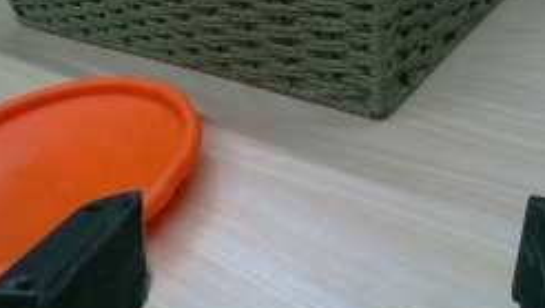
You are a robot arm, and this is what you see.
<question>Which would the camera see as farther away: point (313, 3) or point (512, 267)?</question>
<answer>Point (313, 3) is the farther one.</answer>
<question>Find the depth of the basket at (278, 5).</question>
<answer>I'd estimate 9.8 in.</answer>
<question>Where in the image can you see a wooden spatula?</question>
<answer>I don't see the wooden spatula anywhere in the frame.</answer>
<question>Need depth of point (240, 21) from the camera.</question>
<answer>10.6 in, roughly.</answer>
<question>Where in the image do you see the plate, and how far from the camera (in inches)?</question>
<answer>(36, 176), 9.8 in</answer>
